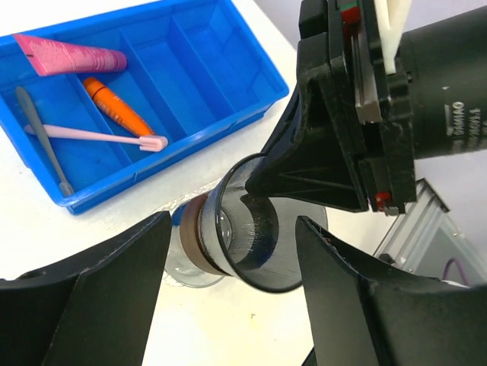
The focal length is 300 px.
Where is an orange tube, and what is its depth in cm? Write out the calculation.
Location: (116, 108)
Edge pixels: (110, 118), (124, 102)
Size in the image = √((124 - 110)² + (118 - 102)²) = 21 px
Real size ≈ 2.7 cm
Depth = focal length · real size / size in the image = 300 · 2.7 / 21 = 38.6 cm
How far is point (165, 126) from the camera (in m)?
0.441
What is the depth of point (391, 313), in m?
0.053
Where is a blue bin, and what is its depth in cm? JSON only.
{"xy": [200, 79], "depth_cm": 46.0}
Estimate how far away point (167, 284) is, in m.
0.398
